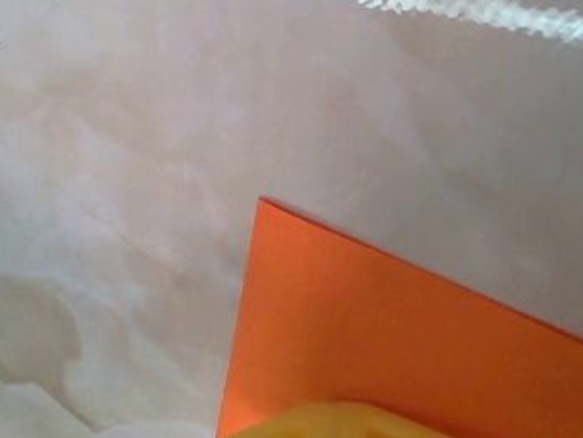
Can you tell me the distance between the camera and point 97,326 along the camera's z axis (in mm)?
118

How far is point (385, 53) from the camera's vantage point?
0.239 feet

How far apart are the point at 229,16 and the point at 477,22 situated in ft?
0.10

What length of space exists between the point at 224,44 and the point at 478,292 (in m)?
0.04

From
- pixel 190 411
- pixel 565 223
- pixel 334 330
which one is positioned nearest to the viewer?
pixel 565 223

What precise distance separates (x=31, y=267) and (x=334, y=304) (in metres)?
0.06

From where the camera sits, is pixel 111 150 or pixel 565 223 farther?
pixel 111 150

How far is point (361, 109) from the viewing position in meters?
0.08

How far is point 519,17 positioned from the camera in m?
0.06

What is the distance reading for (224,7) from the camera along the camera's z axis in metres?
0.08

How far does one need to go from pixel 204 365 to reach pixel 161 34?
1.97 inches

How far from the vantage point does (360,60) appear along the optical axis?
75 mm

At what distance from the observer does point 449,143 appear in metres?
0.07

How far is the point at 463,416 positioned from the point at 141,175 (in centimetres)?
5.6

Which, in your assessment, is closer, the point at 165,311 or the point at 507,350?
the point at 507,350

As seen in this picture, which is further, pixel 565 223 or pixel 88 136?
pixel 88 136

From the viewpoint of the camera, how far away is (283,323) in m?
0.09

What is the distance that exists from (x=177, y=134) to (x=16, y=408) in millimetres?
80

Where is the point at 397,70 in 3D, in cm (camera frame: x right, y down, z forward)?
(1.2, -1.7, 7.3)

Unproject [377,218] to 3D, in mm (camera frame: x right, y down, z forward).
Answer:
(10, 0, 80)

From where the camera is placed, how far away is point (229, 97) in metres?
0.09

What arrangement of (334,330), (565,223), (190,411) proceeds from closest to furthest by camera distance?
(565,223)
(334,330)
(190,411)

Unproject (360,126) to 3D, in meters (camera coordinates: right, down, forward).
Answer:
(0.008, -0.011, 0.078)
